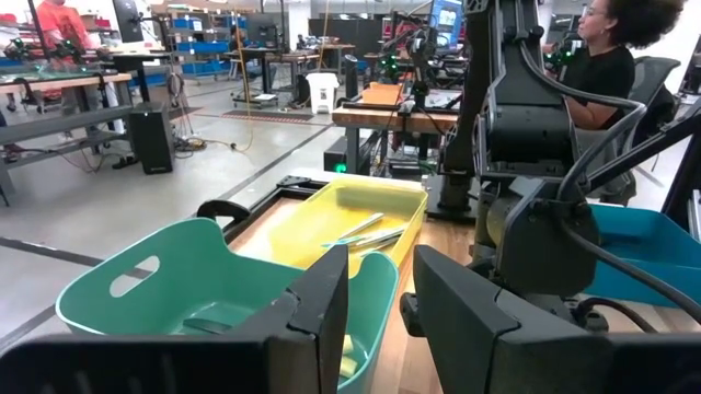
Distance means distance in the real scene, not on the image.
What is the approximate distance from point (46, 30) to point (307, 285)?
175.05 inches

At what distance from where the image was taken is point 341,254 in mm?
97

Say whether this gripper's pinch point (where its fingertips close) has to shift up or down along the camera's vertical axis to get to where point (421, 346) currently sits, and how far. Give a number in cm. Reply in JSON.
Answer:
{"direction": "down", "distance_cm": 14.9}

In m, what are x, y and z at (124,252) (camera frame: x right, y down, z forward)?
(-0.230, 0.053, 0.354)

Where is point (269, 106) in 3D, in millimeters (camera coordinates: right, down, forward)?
(-1272, -1432, 5445)

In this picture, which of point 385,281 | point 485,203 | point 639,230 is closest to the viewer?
point 485,203

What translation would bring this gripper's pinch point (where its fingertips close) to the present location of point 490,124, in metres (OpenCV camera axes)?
(0.104, -0.082, 0.184)

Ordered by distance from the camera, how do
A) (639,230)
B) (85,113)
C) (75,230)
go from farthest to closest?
1. (85,113)
2. (75,230)
3. (639,230)

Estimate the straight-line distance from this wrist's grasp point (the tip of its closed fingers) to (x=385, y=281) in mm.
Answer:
250

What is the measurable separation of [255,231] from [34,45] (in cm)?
392.1

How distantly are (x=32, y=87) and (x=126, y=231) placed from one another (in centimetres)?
147.8

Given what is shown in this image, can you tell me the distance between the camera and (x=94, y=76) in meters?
3.096

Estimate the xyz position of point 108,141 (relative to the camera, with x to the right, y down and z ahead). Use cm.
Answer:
(-243.0, -58.0, 350.3)

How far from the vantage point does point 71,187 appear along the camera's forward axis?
112.80 inches

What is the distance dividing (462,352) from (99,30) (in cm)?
473.0

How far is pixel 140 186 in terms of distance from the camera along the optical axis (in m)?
2.908

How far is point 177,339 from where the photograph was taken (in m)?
0.034

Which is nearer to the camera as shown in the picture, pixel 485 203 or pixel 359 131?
pixel 485 203

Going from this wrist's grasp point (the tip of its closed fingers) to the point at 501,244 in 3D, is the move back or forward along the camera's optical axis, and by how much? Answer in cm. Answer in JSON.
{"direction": "forward", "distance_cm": 12.7}

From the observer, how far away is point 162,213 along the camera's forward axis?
2.458 meters

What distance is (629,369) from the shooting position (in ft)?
0.118

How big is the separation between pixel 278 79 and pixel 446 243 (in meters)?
5.618

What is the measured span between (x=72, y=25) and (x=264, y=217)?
3.944 metres

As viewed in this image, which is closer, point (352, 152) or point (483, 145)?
point (483, 145)

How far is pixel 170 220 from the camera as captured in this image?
2375 mm

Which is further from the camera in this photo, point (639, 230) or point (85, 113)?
point (85, 113)

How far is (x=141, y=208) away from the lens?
2546 millimetres
